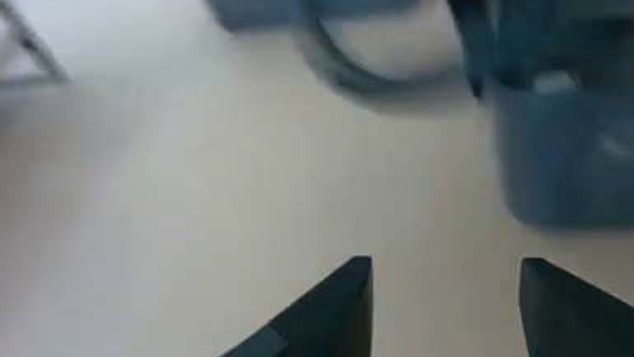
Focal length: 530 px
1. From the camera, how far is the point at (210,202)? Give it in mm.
approx. 350 millimetres
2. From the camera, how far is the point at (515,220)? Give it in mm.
approx. 276 millimetres
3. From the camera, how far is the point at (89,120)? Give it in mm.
approx. 459 millimetres
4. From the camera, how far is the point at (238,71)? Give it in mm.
approx. 467 millimetres
